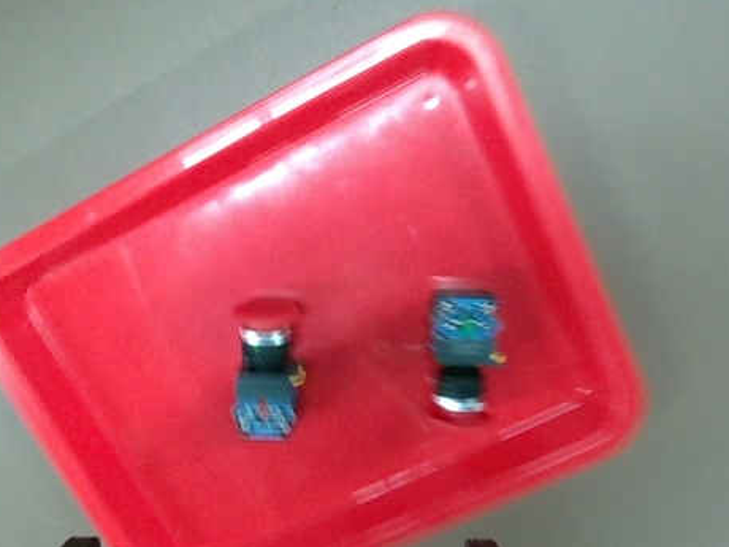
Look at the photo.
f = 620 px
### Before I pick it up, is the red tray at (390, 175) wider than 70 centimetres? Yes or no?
no

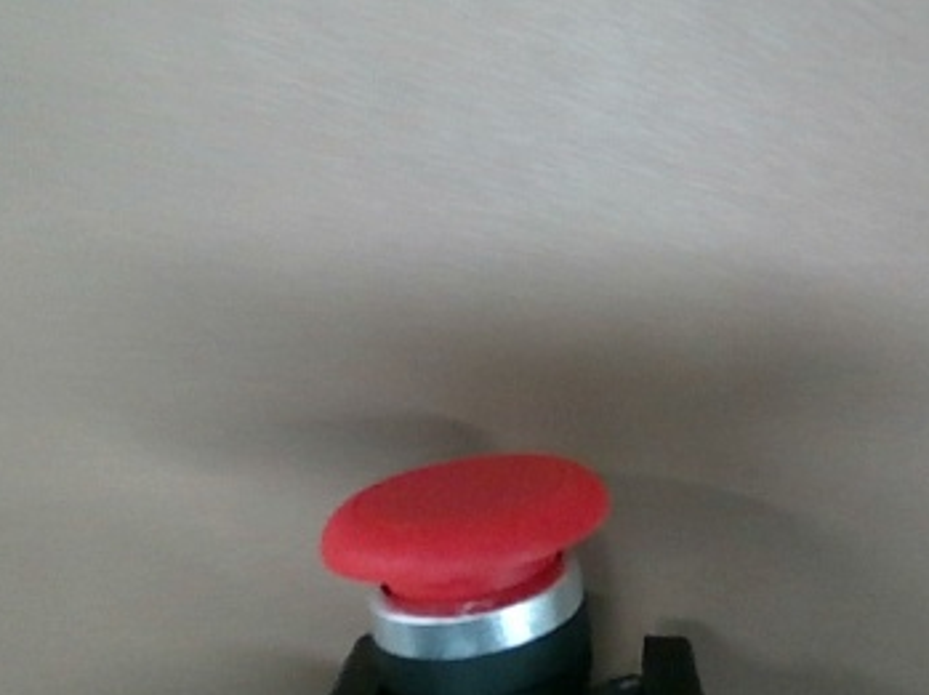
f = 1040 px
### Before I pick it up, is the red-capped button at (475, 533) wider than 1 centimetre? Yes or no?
yes

